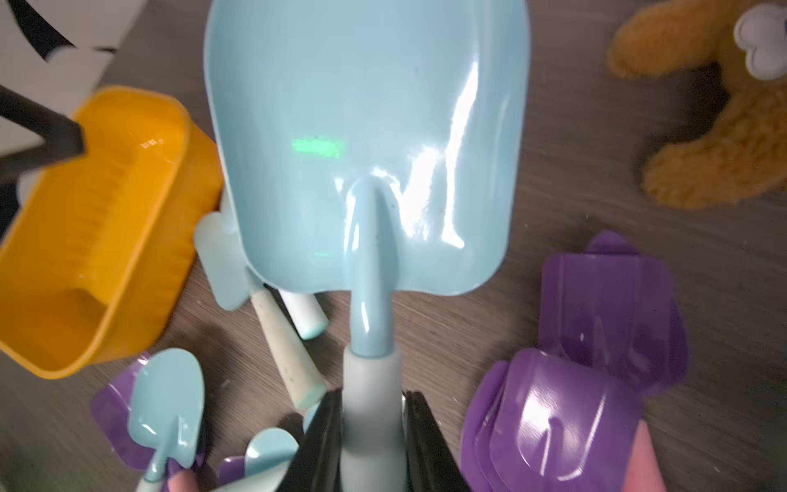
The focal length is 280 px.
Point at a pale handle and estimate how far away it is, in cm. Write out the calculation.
Pixel: (304, 383)
Edges: (272, 354), (301, 341)
Size in the image = √((301 − 272)² + (354 − 341)²) = 32 px
Real size ≈ 2.4 cm
Depth = focal length × real size ÷ size in the image = 280 × 2.4 ÷ 32 = 21.0 cm
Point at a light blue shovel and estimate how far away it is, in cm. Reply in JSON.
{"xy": [168, 397], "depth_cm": 23.5}
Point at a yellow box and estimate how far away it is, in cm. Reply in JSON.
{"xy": [96, 250], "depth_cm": 32.2}
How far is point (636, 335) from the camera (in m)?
0.169
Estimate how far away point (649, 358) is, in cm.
16.6
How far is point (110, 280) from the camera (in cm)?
31.1
